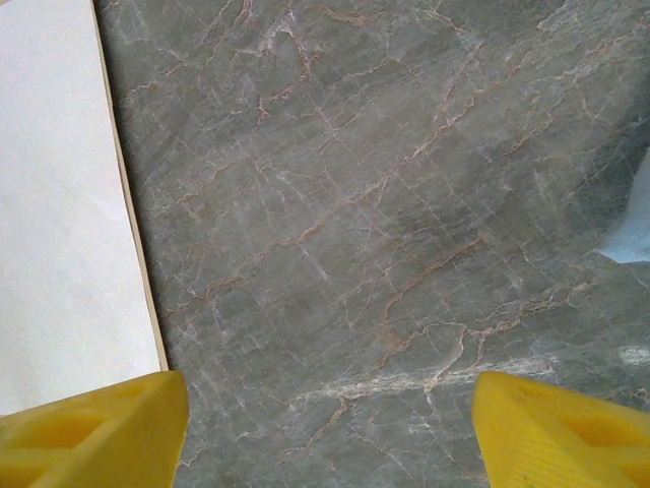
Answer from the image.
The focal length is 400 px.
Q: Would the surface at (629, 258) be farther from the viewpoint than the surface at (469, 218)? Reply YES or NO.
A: NO
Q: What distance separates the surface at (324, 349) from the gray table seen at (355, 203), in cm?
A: 8.1 centimetres
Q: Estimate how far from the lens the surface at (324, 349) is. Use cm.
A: 21.5 centimetres
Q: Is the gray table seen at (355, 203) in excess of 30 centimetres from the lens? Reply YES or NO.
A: NO
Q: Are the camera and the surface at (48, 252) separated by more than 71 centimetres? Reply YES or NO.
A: NO
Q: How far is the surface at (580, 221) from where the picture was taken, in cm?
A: 16.0 centimetres
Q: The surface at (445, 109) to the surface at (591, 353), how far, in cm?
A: 12.1 centimetres
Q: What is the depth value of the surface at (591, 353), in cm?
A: 16.7 centimetres
